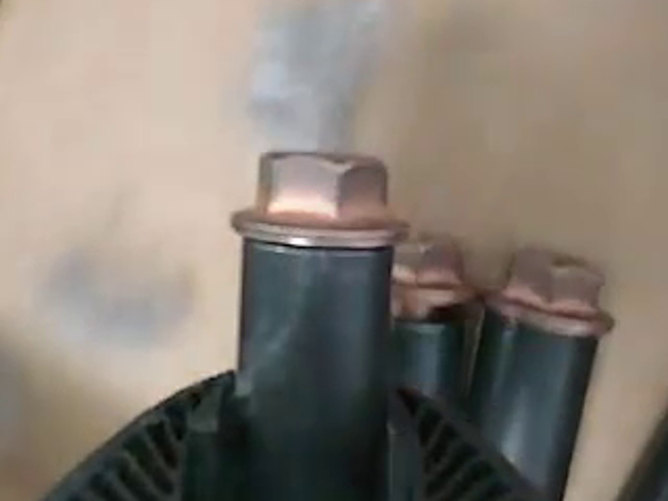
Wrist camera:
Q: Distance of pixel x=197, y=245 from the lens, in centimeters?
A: around 17.4 cm
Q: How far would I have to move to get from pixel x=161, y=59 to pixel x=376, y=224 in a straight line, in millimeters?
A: around 74 mm
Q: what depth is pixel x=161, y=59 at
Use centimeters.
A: around 17.3 cm
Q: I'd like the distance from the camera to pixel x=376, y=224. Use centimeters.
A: around 11.6 cm
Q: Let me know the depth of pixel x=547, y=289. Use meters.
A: around 0.153 m
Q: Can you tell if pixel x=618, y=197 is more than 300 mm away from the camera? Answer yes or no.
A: no
